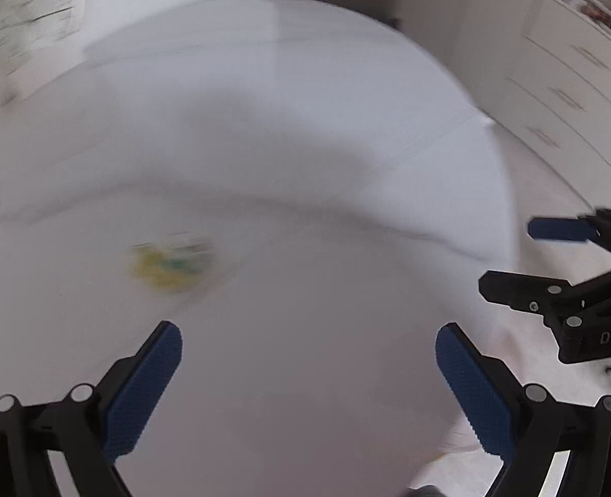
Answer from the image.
### Compute the norm of the vector from the yellow-green wrapper located at column 171, row 263 to the spot at pixel column 426, row 387. (in cm)
About 23.7 cm.

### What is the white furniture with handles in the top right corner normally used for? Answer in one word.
Storage

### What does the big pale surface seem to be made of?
White marble or a lookalike

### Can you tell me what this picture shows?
A blurry view past dark gripper fingers with blue pads shows a pale, marble-like surface with a small yellow, green and white item on it, and white drawers in the background.

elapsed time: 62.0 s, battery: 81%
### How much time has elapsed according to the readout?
62.0 s

### In this picture, how far from the camera is the yellow-green wrapper located at column 171, row 263? (in cm)
About 24.6 cm.

